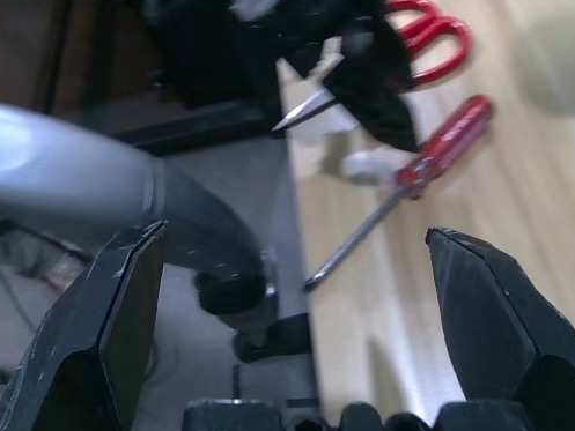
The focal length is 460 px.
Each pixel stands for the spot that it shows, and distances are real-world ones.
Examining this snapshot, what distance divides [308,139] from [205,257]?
199 millimetres

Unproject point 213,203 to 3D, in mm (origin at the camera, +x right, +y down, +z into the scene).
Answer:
(-77, -11, 469)

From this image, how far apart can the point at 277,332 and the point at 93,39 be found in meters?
1.117

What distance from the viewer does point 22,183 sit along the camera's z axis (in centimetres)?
33.3

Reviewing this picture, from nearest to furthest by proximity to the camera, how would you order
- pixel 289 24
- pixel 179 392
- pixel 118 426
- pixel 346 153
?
pixel 118 426
pixel 289 24
pixel 346 153
pixel 179 392

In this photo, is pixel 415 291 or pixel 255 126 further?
pixel 255 126

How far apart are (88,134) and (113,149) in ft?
0.080

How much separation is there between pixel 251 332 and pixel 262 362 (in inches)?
7.31

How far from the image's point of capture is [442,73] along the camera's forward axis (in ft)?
1.139

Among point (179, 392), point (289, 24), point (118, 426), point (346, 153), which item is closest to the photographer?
point (118, 426)

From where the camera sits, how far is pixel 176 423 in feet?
2.757

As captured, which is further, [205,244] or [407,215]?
[205,244]

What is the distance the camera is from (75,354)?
0.073 m

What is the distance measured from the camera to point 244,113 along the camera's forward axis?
3.402 ft

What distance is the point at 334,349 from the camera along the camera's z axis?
0.269 m

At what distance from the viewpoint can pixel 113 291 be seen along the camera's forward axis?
0.087 meters

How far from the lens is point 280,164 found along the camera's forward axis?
1.063 meters

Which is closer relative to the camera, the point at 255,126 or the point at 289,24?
the point at 289,24

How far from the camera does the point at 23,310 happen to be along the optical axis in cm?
100.9

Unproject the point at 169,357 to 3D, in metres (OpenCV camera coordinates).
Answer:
(-0.238, 0.286, 0.904)

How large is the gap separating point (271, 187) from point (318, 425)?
0.983 meters

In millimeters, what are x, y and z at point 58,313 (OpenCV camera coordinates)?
(-42, 18, 81)

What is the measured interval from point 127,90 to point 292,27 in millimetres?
1125
